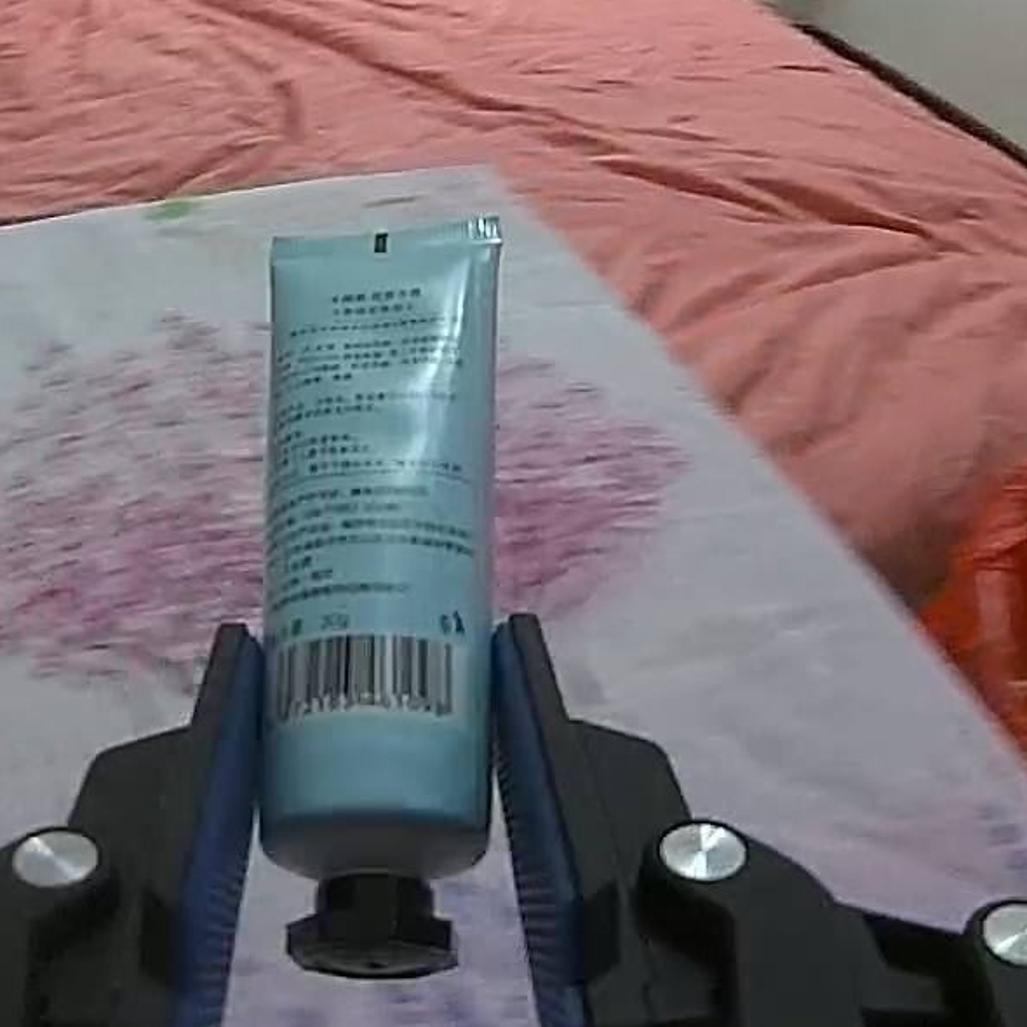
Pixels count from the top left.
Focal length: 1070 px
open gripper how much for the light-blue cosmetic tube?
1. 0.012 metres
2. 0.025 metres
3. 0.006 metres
2
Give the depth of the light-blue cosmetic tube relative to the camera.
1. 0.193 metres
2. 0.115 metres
2
